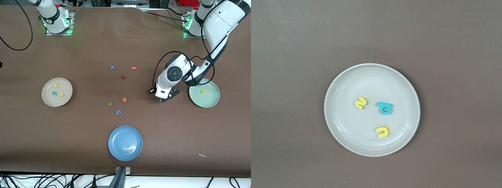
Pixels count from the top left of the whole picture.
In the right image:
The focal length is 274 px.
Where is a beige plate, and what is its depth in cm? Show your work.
Position in the image: (371, 109)
Endpoints: (325, 98), (419, 121)
Size in the image = √((419 − 325)² + (121 − 98)²) = 97 px
True size ≈ 19.9 cm
Depth = focal length × true size / size in the image = 274 × 19.9 / 97 = 56.2 cm
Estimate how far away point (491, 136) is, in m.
0.594
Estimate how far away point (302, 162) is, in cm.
62.9
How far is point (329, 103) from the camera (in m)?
0.566
